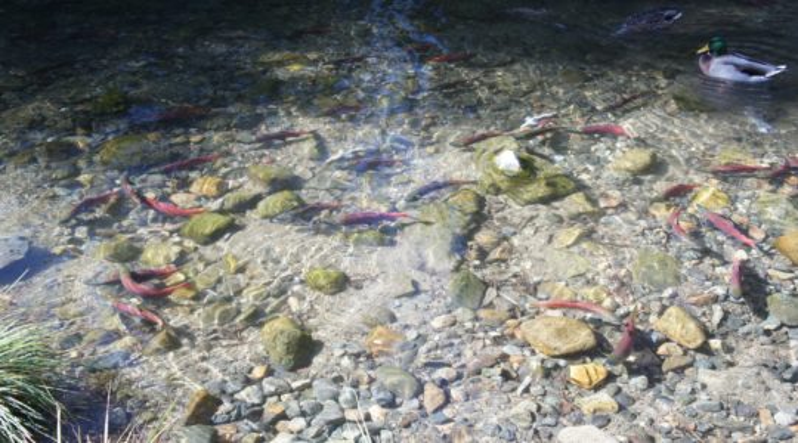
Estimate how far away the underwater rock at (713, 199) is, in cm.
537.5
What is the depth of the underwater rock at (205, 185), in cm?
566.8
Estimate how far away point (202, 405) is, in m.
3.67
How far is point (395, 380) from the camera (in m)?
3.83
